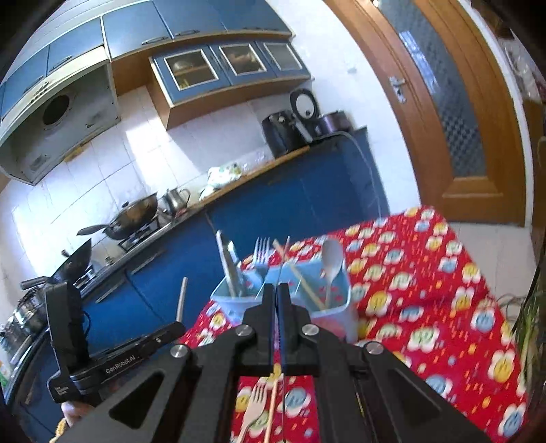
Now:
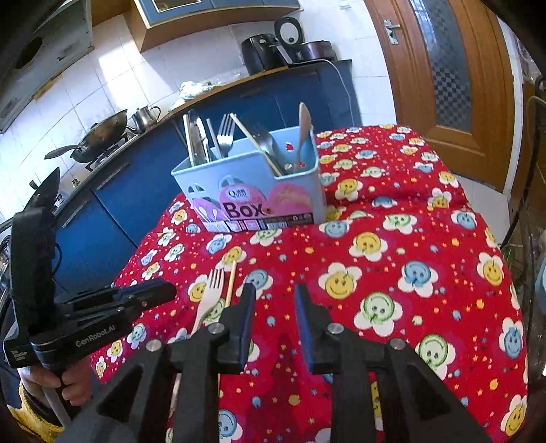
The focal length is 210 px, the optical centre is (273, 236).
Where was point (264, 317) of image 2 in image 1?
[302, 429]
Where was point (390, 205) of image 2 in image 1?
[416, 316]
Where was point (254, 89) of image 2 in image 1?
[279, 174]
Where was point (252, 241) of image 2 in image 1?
hidden
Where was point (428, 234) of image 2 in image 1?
[448, 346]
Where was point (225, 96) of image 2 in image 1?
[253, 185]
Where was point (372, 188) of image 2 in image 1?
[400, 301]
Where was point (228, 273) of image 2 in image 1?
[270, 390]
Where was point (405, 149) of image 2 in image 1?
[430, 242]
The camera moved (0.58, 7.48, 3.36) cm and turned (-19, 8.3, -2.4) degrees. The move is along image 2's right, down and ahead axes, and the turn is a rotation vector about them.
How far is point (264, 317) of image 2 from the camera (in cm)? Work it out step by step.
Same point in image 1: (302, 429)
Lens distortion: too large to triangulate
Estimated depth ≈ 18.2 cm
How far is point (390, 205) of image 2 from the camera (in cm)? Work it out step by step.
Same point in image 1: (416, 316)
Lens distortion: too large to triangulate
Estimated depth ≈ 24.4 cm
